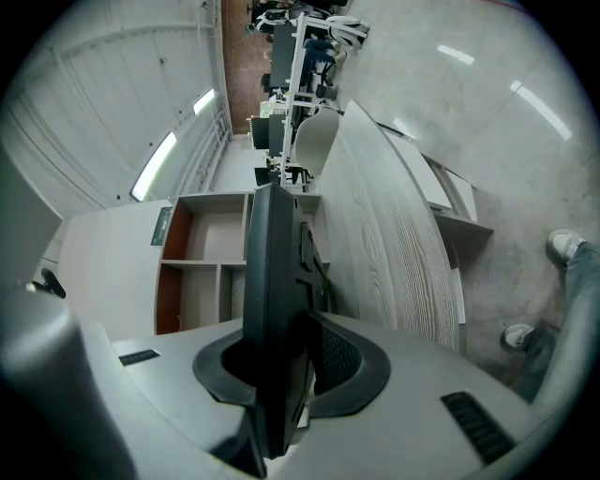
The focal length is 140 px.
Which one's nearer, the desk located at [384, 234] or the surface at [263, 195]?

The surface at [263, 195].

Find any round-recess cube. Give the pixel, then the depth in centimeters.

I can't see the round-recess cube here.

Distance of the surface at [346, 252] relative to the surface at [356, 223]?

Approx. 8.1 cm.

